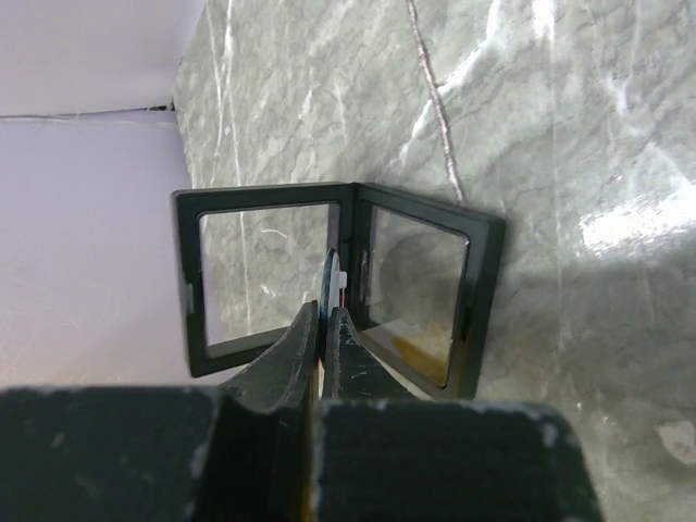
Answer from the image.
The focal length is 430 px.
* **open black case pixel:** (266, 194)
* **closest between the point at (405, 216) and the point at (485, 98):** the point at (485, 98)
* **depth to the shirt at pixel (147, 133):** shirt not found
